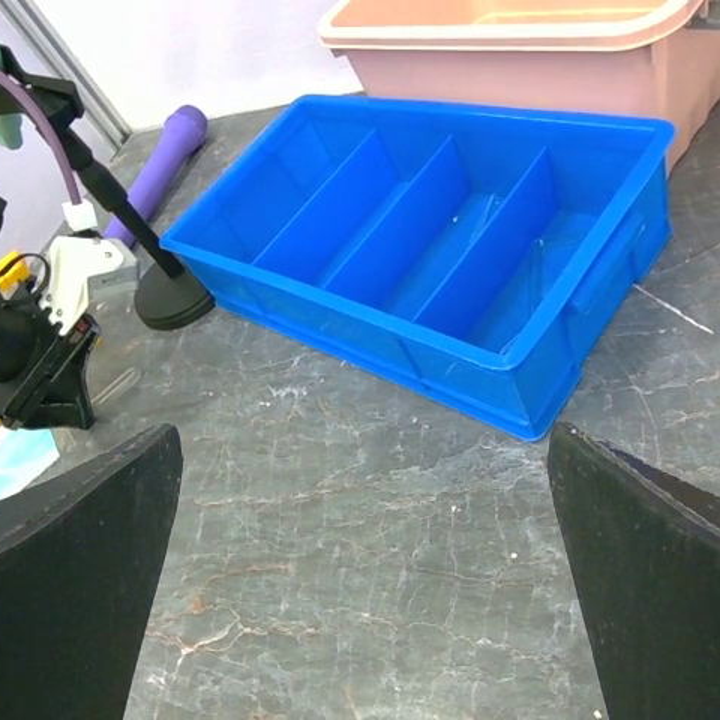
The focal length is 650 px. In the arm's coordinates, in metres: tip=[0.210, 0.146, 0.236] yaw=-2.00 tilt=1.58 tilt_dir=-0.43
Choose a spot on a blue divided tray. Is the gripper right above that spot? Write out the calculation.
Blue divided tray: at (432, 236)
Where the gripper would land: (550, 676)
Offset right in the image ≈ -0.036 m
Offset up in the image ≈ 0.329 m
Image right, in the arm's axes = (cos(yaw), sin(yaw)) = (cos(-2.00), sin(-2.00)) = (-0.416, -0.909)
Image up, in the arm's axes = (-sin(yaw), cos(yaw)) = (0.909, -0.416)
Move = offset right × image right + offset up × image up = -0.036 × (-0.416, -0.909) + 0.329 × (0.909, -0.416) = (0.314, -0.104) m
New position = tip + move = (0.210, 0.146) + (0.314, -0.104) = (0.524, 0.042) m
Distance to move = √(0.314² + (-0.104)²) = 0.331 m
Lined up (within 0.02 m)? 0.331 ≥ 0.02, so no
